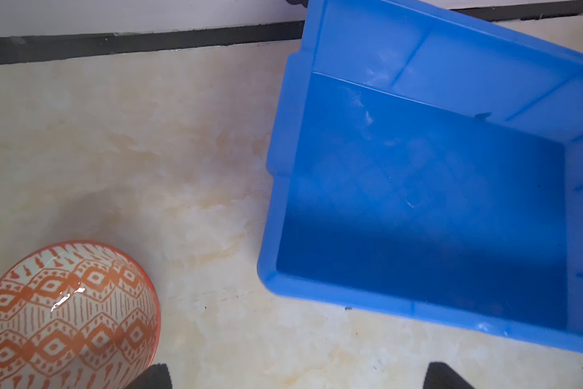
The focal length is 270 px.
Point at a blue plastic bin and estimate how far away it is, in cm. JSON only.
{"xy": [473, 154], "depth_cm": 32.2}
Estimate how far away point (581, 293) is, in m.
0.296
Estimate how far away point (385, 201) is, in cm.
29.6
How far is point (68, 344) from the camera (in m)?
0.221
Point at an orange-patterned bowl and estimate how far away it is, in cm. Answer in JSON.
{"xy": [68, 326], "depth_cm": 22.4}
